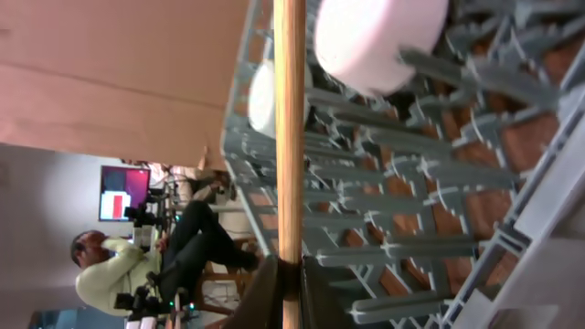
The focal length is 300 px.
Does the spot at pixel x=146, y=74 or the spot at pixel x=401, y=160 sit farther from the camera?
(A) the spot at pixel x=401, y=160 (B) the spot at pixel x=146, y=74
(B) the spot at pixel x=146, y=74
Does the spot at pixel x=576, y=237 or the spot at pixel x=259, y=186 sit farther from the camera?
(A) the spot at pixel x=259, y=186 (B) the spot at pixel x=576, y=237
(A) the spot at pixel x=259, y=186
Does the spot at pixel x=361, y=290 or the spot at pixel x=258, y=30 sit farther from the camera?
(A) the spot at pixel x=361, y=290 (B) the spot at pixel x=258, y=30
(B) the spot at pixel x=258, y=30
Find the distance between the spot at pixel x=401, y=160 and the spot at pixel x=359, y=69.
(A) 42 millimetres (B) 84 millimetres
(B) 84 millimetres
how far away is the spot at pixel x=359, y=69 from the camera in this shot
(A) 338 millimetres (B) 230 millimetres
(B) 230 millimetres
